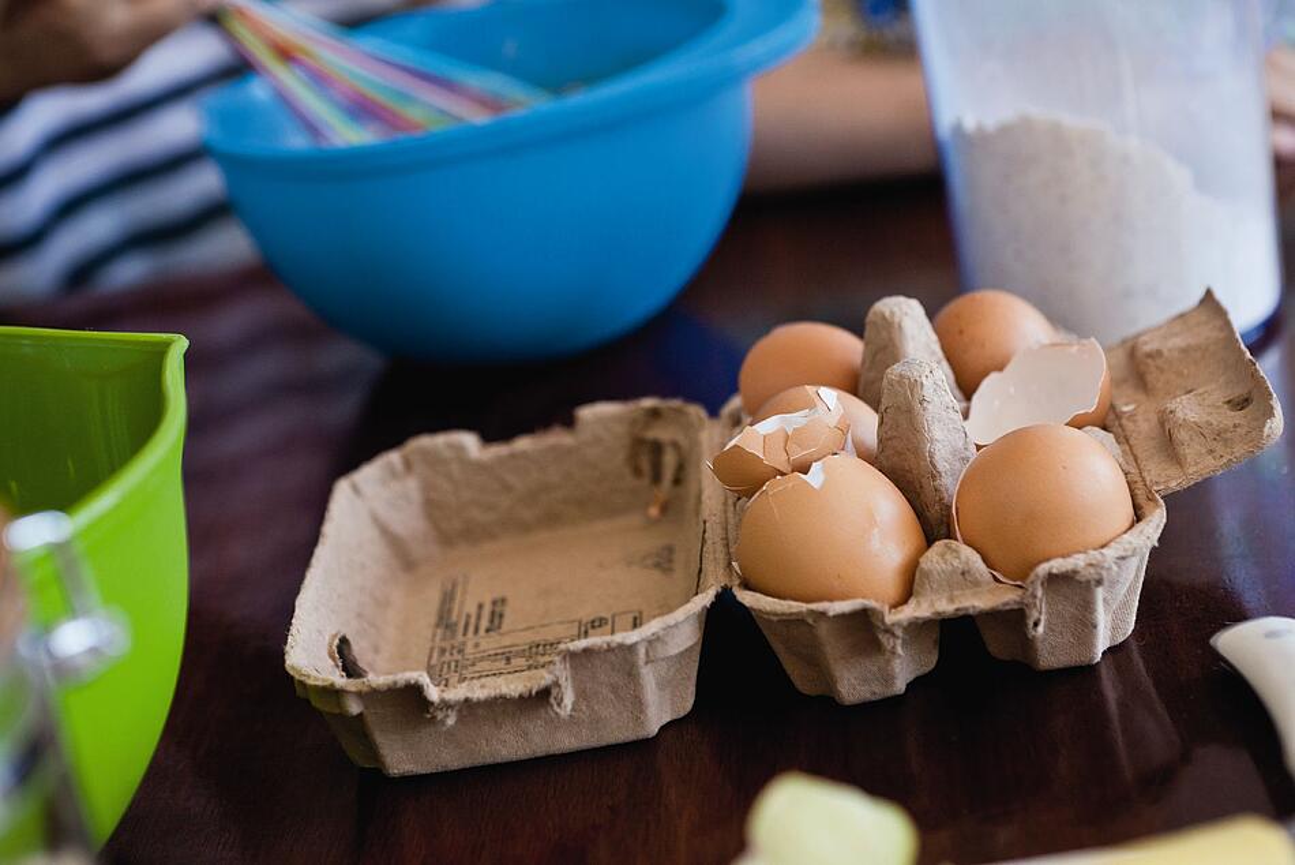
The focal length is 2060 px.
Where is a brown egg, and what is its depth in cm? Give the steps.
Pixel: (830, 536)
Opposite edges: (739, 536), (924, 538)
Size in pixels = sqrt((924 - 739)^2 + (538 - 536)^2) = 185 px
Actual size: about 4.4 cm
Distance = focal length * actual size / size in pixels = 2060 * 4.4 / 185 = 49.0 cm
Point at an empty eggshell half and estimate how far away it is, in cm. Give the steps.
Pixel: (1043, 390)
Opposite edges: (967, 416), (1107, 369)
Size in pixels = sqrt((1107 - 967)^2 + (416 - 369)^2) = 148 px
Actual size: about 4.0 cm
Distance = focal length * actual size / size in pixels = 2060 * 4.0 / 148 = 55.7 cm
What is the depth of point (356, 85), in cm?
71.8
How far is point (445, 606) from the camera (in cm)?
59.2
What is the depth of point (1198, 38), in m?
0.619
